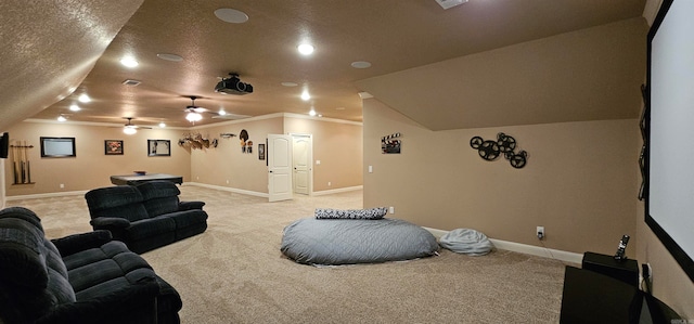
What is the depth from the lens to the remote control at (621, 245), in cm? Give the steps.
Edges: (624, 234), (619, 260)
Actual span across the line of sight: about 19.8 cm
Apparent span = sqrt((624 - 619)^2 + (260 - 234)^2) = 26 px
Focal length: about 310 px
Distance from the camera = focal length * actual span / apparent span = 310 * 19.8 / 26 = 236.1 cm
